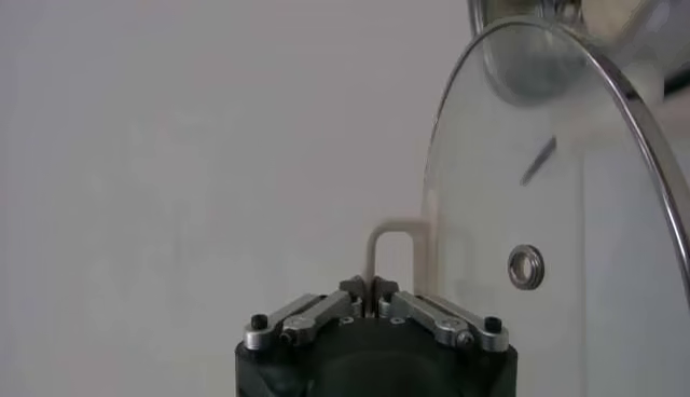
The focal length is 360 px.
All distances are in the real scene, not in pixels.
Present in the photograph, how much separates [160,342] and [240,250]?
19.6 centimetres

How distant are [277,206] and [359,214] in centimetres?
12.4

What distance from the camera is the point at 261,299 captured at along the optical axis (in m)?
0.541

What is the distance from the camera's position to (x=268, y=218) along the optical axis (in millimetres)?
539

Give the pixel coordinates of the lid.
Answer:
(604, 217)

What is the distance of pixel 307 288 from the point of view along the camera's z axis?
1.765ft

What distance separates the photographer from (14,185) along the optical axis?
0.557 m

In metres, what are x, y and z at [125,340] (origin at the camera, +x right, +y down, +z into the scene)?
(-0.350, 0.221, 0.555)

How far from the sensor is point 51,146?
0.551 meters

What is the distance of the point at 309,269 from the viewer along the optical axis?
536 mm

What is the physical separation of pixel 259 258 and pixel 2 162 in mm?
436

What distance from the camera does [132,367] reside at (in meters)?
0.555

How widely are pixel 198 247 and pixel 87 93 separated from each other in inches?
11.54

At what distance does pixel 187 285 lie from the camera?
548mm

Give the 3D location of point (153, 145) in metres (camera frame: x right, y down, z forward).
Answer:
(-0.298, -0.085, 0.544)
